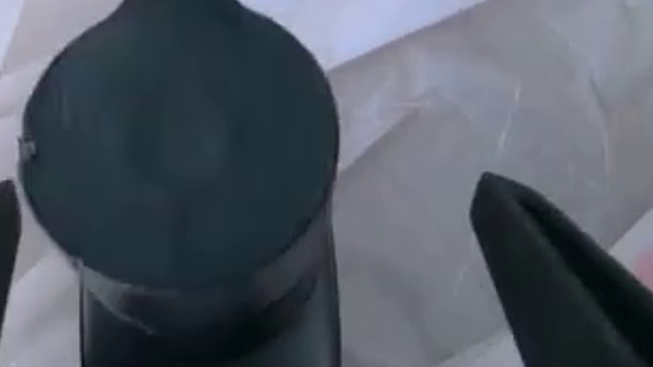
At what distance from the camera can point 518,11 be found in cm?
22.1

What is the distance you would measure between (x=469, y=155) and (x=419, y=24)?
0.134 feet

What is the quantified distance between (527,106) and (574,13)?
3.2 centimetres

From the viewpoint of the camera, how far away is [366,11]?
0.690 feet

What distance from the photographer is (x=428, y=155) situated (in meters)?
0.205

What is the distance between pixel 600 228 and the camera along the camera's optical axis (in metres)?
0.197

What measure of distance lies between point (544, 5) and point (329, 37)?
2.48 inches

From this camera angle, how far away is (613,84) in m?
0.214

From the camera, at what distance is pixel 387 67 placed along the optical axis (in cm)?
21.2

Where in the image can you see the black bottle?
(185, 155)

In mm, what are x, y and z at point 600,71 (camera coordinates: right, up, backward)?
(73, 30, -215)

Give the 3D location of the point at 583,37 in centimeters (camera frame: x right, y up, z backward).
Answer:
(7.0, 4.0, -21.9)

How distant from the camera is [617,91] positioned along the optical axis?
0.699 feet

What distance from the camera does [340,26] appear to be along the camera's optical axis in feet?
0.682
